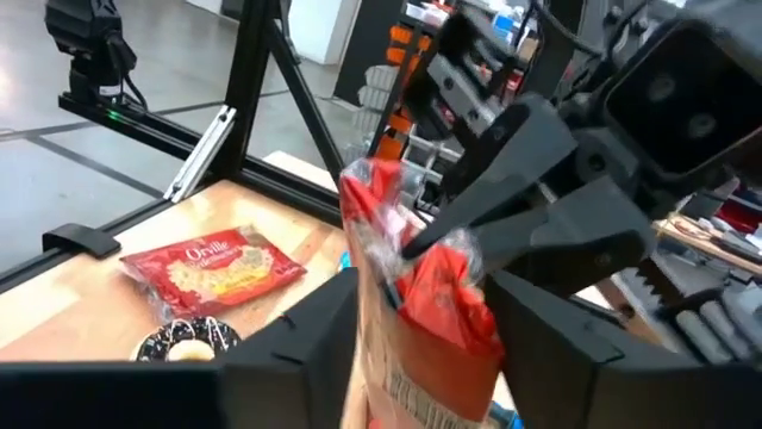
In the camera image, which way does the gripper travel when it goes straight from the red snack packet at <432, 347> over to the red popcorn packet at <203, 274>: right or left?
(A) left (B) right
(A) left
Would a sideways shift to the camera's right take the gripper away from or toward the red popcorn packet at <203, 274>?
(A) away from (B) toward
(A) away from
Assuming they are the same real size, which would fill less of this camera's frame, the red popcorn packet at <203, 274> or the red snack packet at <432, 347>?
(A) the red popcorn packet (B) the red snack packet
(A) the red popcorn packet
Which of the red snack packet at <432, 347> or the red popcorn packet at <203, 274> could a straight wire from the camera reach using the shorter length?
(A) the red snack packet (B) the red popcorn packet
(A) the red snack packet
